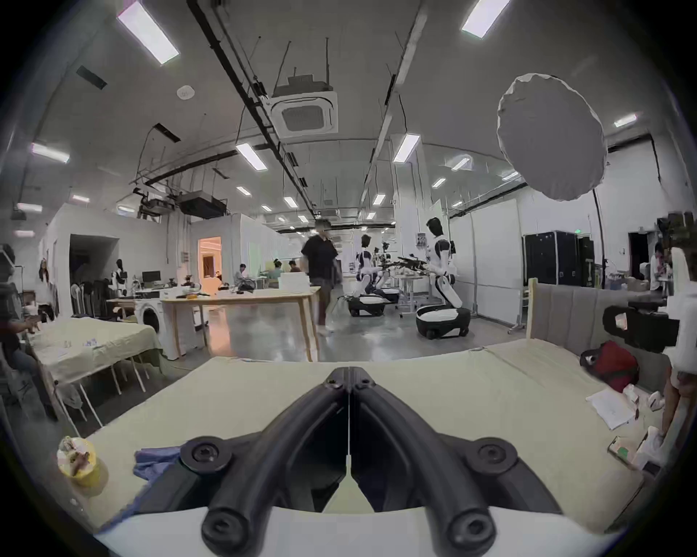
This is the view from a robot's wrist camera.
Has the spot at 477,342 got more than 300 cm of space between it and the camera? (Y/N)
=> N
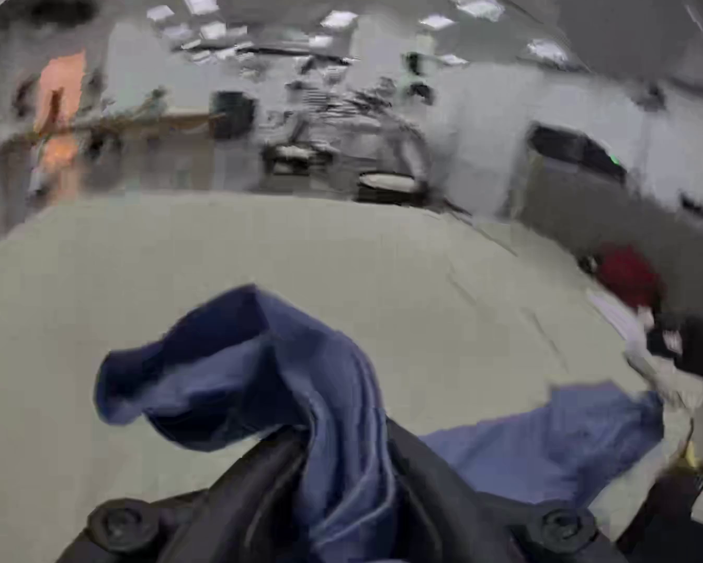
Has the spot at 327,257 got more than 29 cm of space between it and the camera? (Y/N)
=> Y
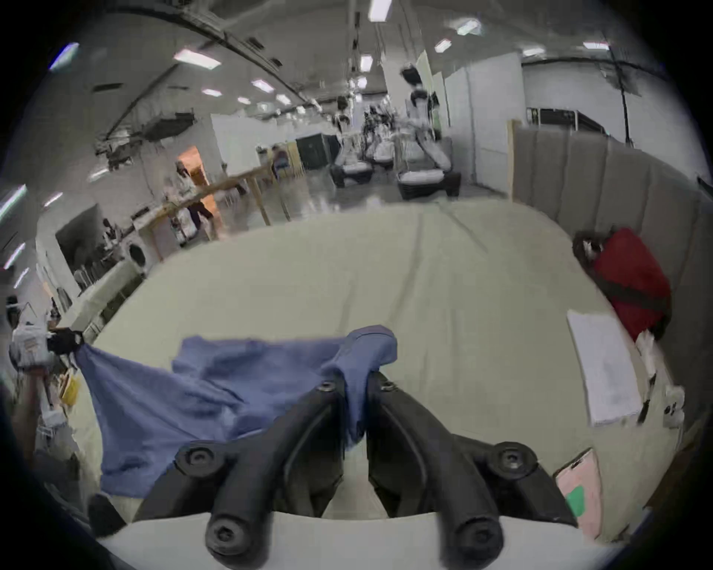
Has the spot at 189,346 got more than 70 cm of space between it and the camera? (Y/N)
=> N
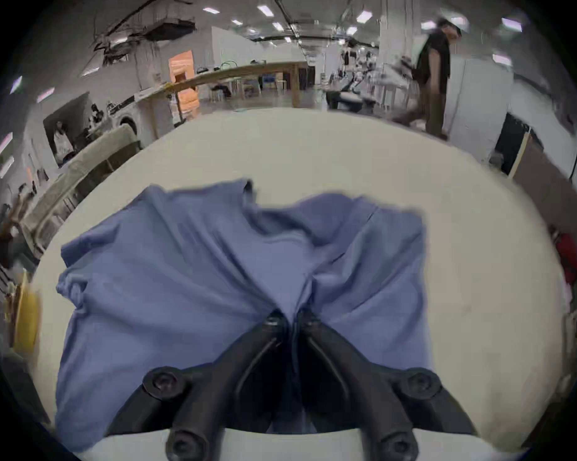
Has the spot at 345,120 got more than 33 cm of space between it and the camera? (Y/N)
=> Y
